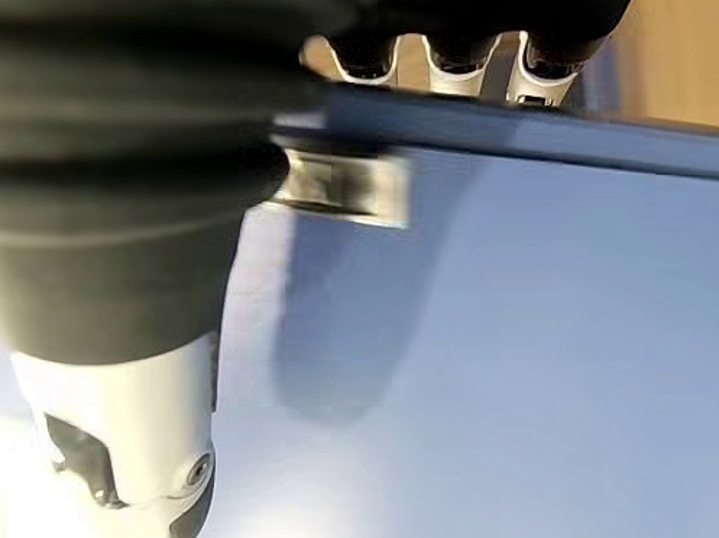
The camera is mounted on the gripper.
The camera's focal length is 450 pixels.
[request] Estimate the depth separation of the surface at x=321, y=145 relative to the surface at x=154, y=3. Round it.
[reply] 5 cm
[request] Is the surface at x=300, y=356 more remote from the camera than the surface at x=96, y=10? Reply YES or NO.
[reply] YES
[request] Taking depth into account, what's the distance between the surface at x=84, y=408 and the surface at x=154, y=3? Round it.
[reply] 6 cm
